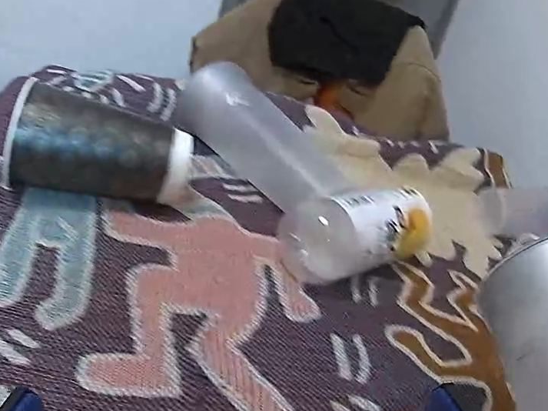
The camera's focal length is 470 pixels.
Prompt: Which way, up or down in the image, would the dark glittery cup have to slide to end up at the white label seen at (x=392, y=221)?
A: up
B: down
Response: B

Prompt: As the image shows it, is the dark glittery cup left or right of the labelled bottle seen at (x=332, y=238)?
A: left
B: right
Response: A

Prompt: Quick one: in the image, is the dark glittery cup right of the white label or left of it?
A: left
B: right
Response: A

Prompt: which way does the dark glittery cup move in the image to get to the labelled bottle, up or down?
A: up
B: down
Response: B

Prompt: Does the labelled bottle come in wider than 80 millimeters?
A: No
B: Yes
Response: A

